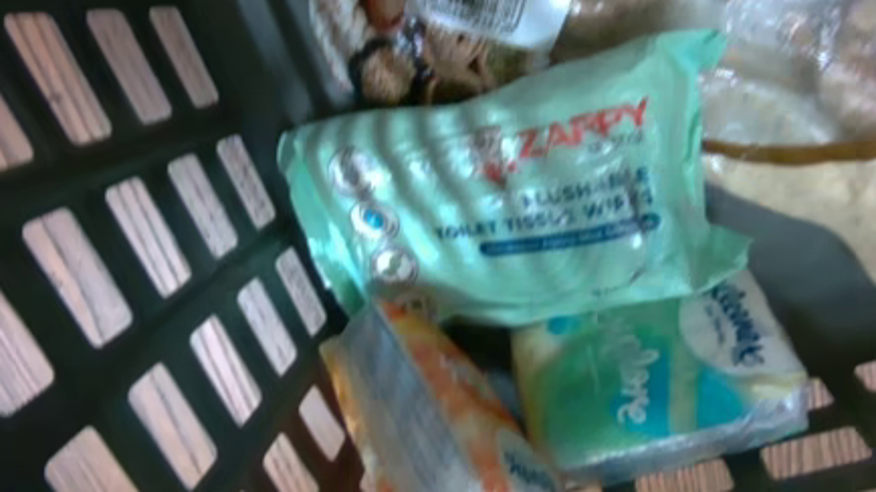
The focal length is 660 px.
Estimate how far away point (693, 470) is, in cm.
18.6
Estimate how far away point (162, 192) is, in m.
0.151
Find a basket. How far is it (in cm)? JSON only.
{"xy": [39, 382], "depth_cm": 11.1}
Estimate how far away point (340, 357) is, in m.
0.187
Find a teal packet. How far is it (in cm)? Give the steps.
Pixel: (501, 208)
Edge pixels: (314, 257), (699, 157)
Apparent span = sqrt((699 - 314)^2 + (257 - 157)^2) = 398 px
True span: about 11.2 cm
Distance = focal length * true span / apparent span = 660 * 11.2 / 398 = 18.6 cm
